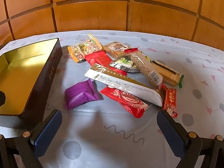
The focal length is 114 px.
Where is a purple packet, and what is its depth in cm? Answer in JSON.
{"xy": [80, 94], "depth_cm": 19.0}
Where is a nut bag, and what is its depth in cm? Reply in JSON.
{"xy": [84, 49], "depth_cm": 31.3}
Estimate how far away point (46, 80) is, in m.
0.21
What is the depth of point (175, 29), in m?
0.48
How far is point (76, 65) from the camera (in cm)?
29.2
